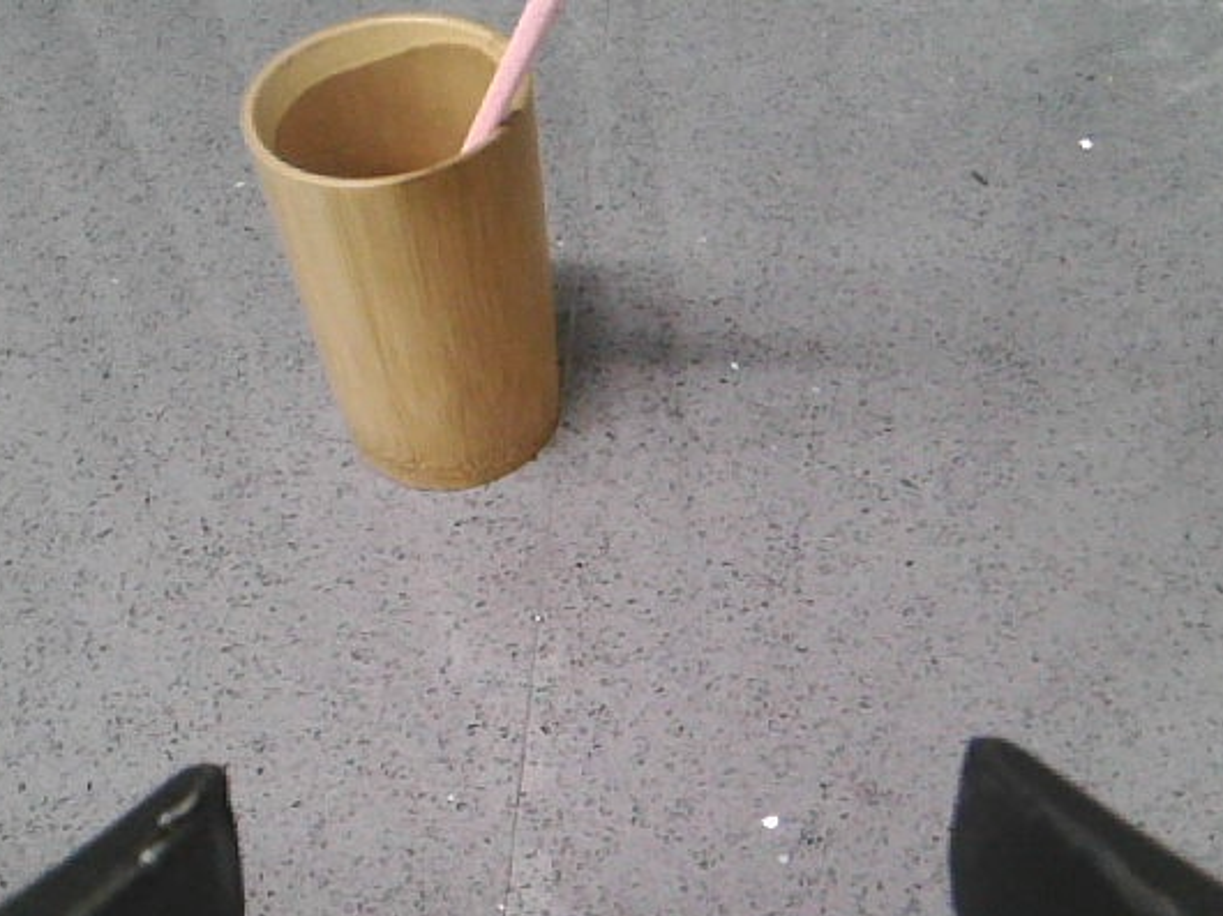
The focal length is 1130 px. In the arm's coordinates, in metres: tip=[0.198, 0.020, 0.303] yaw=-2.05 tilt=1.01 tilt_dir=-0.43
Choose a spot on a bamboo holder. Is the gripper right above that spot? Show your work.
Bamboo holder: at (418, 241)
Spot straight below the gripper: below the picture
Gap right in the picture ≈ -0.056 m
Gap up in the picture ≈ 0.204 m
Picture right, in the arm's axes = (cos(yaw), sin(yaw)) = (cos(-2.05), sin(-2.05)) = (-0.461, -0.887)
Picture up, in the arm's axes = (-sin(yaw), cos(yaw)) = (0.887, -0.461)
Move = gap right × picture right + gap up × picture up = -0.056 × (-0.461, -0.887) + 0.204 × (0.887, -0.461) = (0.207, -0.044) m
Target = tip + move = (0.198, 0.020) + (0.207, -0.044) = (0.405, -0.024) m
Length of the move = √(0.207² + (-0.044)²) = 0.212 m
Lined up (within 0.02 m)? 0.212 ≥ 0.02, so no
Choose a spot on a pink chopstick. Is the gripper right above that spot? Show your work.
Pink chopstick: at (494, 109)
Spot straight below the gripper: below the picture
Gap right in the picture ≈ -0.031 m
Gap up in the picture ≈ 0.225 m
Picture right, in the arm's axes = (cos(yaw), sin(yaw)) = (cos(-2.05), sin(-2.05)) = (-0.461, -0.887)
Picture up, in the arm's axes = (-sin(yaw), cos(yaw)) = (0.887, -0.461)
Move = gap right × picture right + gap up × picture up = -0.031 × (-0.461, -0.887) + 0.225 × (0.887, -0.461) = (0.214, -0.076) m
Target = tip + move = (0.198, 0.020) + (0.214, -0.076) = (0.412, -0.056) m
Length of the move = √(0.214² + (-0.076)²) = 0.227 m
Lined up (within 0.02 m)? 0.227 ≥ 0.02, so no
